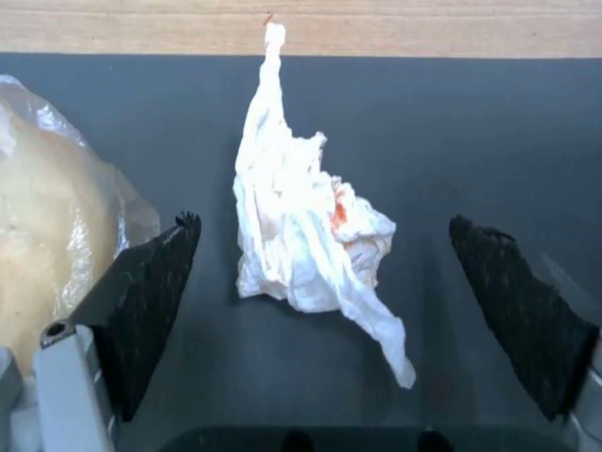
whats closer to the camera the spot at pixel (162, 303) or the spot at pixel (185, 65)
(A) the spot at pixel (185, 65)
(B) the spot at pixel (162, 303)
(B) the spot at pixel (162, 303)
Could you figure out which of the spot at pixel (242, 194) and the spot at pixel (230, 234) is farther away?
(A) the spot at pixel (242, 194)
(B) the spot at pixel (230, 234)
(B) the spot at pixel (230, 234)
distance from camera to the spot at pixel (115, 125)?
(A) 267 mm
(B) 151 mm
(B) 151 mm
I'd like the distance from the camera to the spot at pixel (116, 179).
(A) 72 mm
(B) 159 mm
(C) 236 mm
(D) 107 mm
(D) 107 mm
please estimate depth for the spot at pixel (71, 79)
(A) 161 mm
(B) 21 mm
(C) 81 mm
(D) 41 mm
(A) 161 mm
